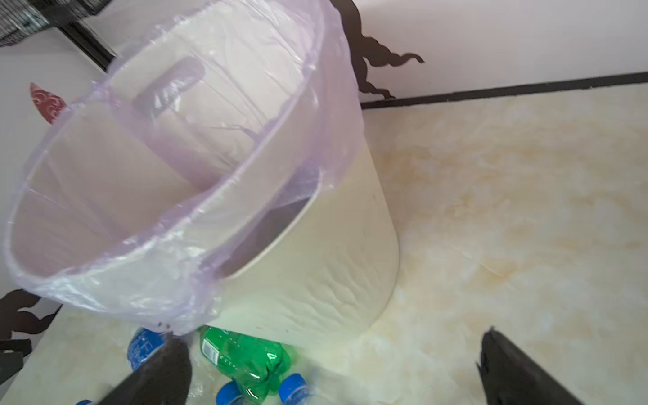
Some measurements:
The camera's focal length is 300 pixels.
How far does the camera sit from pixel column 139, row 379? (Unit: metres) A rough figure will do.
Depth: 0.08 metres.
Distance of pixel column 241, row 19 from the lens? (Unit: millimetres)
The camera is 290 millimetres from pixel column 241, row 19.
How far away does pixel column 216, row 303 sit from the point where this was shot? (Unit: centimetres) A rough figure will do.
17 centimetres or so.
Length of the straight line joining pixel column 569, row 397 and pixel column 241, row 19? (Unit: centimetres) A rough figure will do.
33 centimetres
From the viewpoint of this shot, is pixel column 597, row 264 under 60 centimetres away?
Yep
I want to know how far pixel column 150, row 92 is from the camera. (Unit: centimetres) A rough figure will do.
Close to 32 centimetres.
